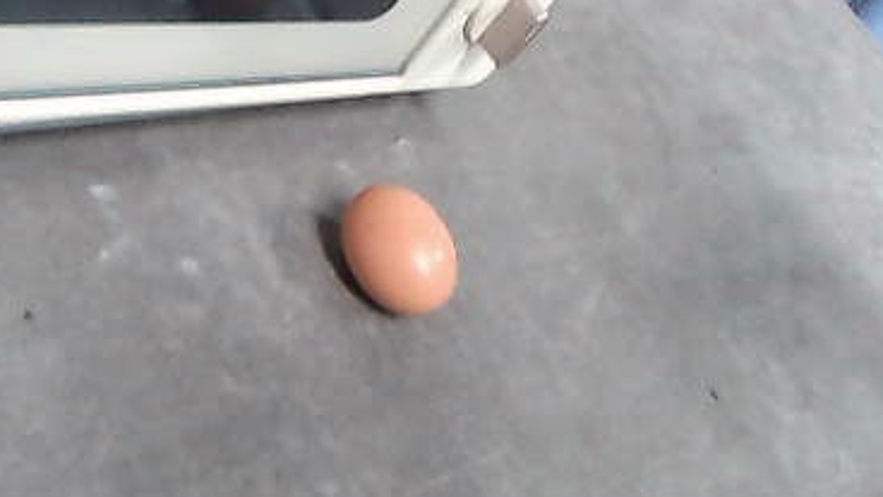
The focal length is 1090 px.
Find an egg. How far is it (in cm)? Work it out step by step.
Position in the image: (397, 248)
Edges: (367, 187), (428, 310)
Span in pixels = √((428 − 367)² + (310 − 187)²) = 137 px
Physical span ≈ 5.9 cm
Depth = focal length × physical span ÷ span in pixels = 1090 × 5.9 ÷ 137 = 46.9 cm
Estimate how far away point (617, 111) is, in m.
0.664
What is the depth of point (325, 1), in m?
0.427
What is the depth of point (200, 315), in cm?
41.7
